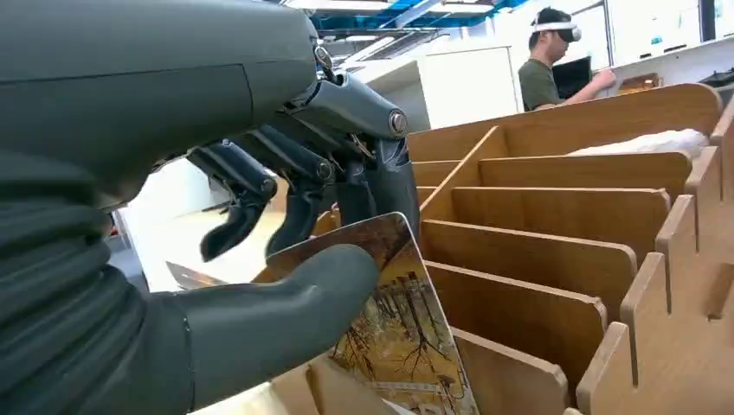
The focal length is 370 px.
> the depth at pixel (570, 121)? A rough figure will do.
Depth: 8 inches.
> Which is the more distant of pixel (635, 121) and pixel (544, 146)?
The more distant is pixel (544, 146).
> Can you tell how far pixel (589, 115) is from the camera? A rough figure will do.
That's 7 inches.
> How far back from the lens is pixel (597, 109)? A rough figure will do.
That's 7 inches.
